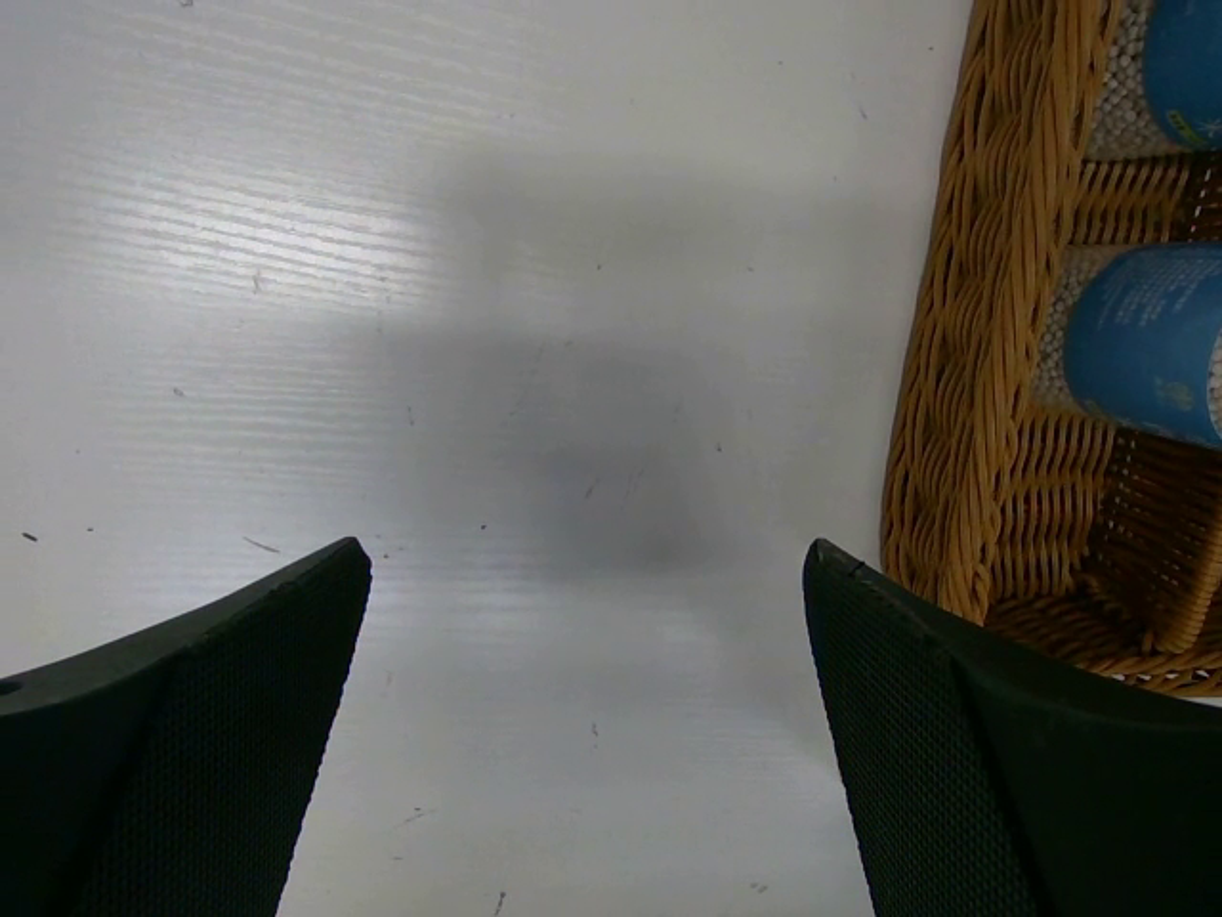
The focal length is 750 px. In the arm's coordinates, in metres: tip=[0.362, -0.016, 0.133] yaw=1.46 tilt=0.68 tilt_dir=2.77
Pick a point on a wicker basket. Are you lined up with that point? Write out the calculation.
Wicker basket: at (1062, 530)
Spot straight below the gripper: (525, 434)
Gap right in the image ≈ 0.225 m
Gap up in the image ≈ -0.046 m
Image right, in the arm's axes = (cos(yaw), sin(yaw)) = (cos(1.46), sin(1.46)) = (0.111, 0.994)
Image up, in the arm's axes = (-sin(yaw), cos(yaw)) = (-0.994, 0.111)
Move = gap right · image right + gap up · image up = 0.225 · (0.111, 0.994) + (-0.046) · (-0.994, 0.111) = (0.071, 0.219) m
New position = tip + move = (0.362, -0.016) + (0.071, 0.219) = (0.433, 0.203) m
Distance to move = √(0.071² + 0.219²) = 0.230 m
Lined up (within 0.02 m)? 0.230 ≥ 0.02, so no
